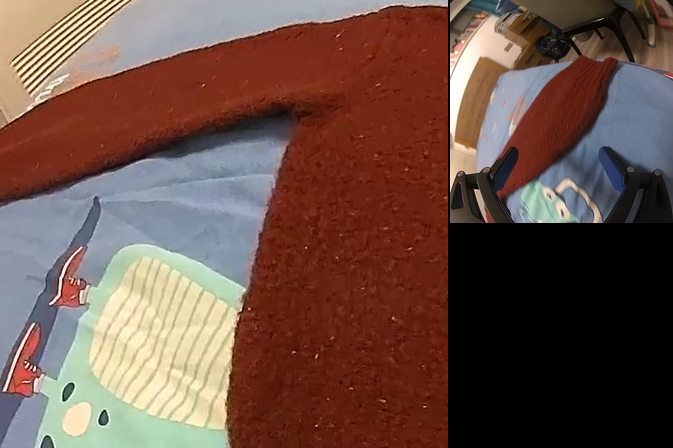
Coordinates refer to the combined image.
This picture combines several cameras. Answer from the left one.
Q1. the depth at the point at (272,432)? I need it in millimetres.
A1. It's roughly 189 mm from the lens.

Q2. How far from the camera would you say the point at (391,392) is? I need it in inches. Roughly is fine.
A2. About 7 in from the camera.

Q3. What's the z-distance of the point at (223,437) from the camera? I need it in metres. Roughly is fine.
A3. That's 0.21 m.

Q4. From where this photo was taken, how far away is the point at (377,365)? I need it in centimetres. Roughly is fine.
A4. It's 19 cm away.

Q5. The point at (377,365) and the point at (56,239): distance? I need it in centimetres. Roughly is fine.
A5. Estimated: 26 cm.

